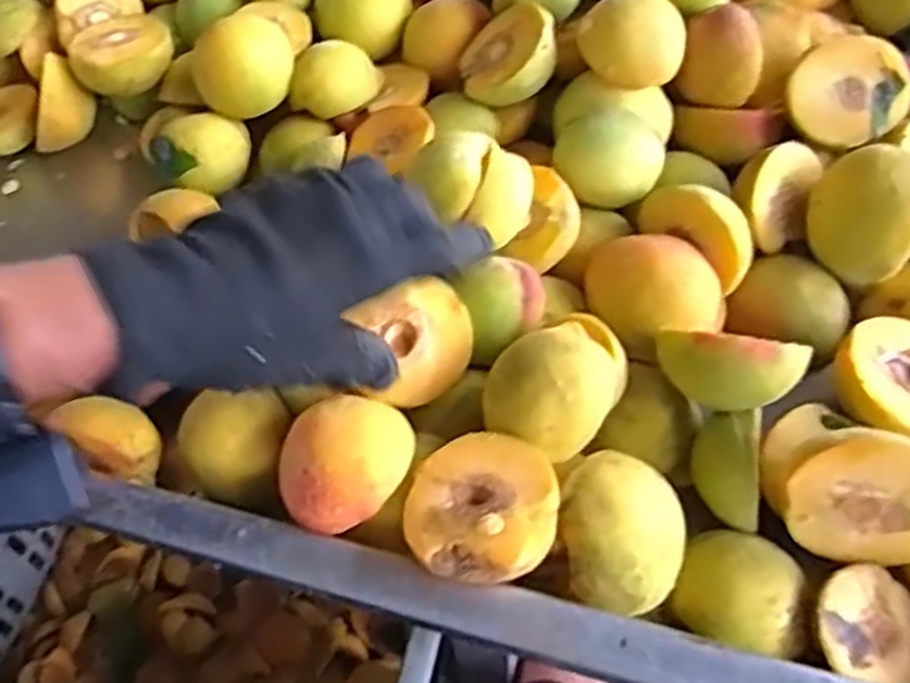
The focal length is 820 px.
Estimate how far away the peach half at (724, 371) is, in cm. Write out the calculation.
Edges: (655, 354), (813, 357)
Physical size ≈ 6.8 cm
Apparent size = √((813 − 655)² + (357 − 354)²) = 158 px
Depth = focal length × physical size / apparent size = 820 × 6.8 / 158 = 35.3 cm
